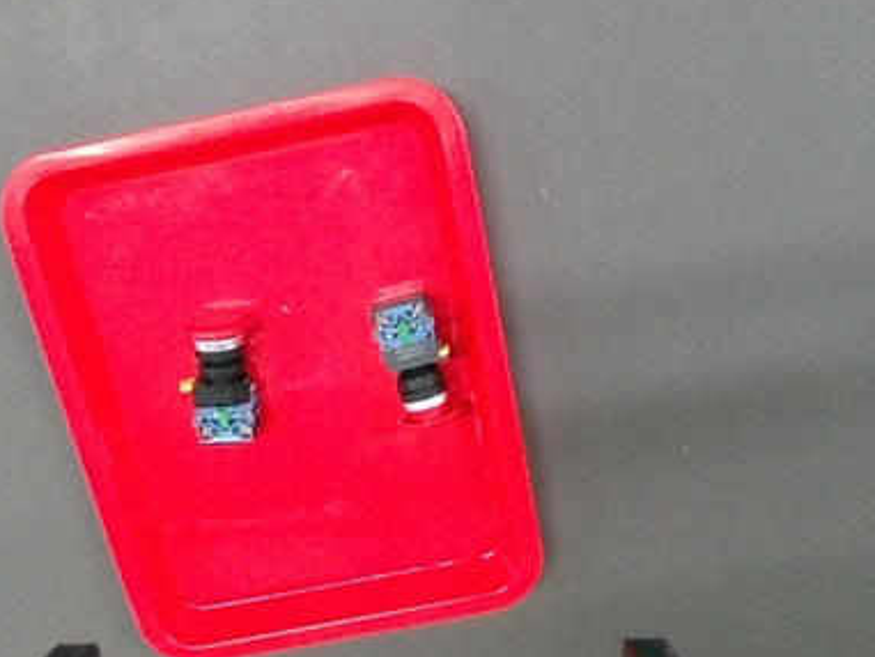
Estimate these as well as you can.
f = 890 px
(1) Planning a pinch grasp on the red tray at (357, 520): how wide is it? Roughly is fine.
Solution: 27cm
